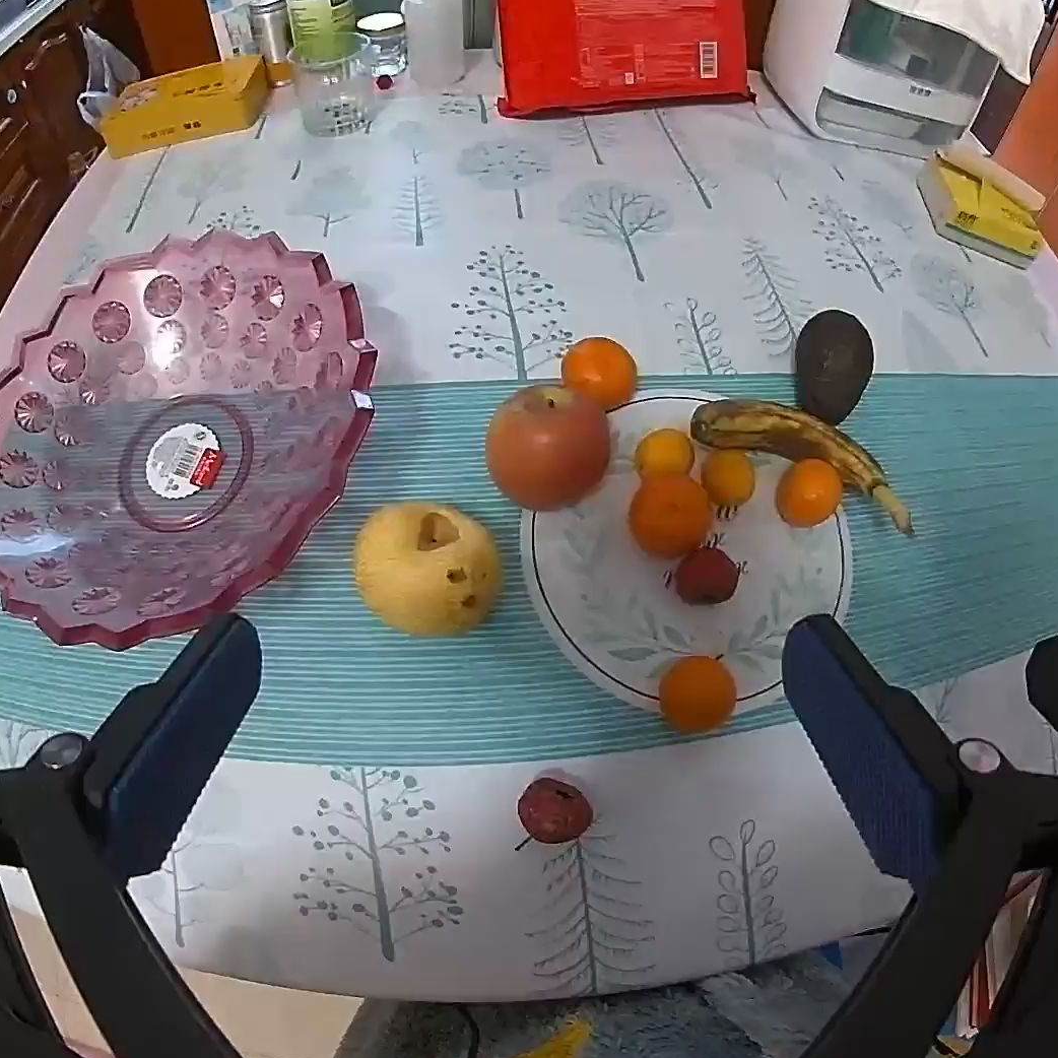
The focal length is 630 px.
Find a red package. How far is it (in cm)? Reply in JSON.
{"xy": [616, 31], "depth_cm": 49.9}
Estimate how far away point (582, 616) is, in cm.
32.1
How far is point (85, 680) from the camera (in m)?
0.28
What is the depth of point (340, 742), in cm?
28.1
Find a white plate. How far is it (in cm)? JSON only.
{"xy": [605, 599], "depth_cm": 32.6}
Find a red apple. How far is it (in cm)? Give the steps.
Location: (548, 444)
Endpoints: (485, 448), (610, 448)
Apparent size = 610 - 485 = 125 px
Real size ≈ 6.5 cm
Depth = focal length * real size / apparent size = 630 * 6.5 / 125 = 32.8 cm
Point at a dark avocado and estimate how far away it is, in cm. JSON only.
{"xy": [836, 347], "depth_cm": 36.1}
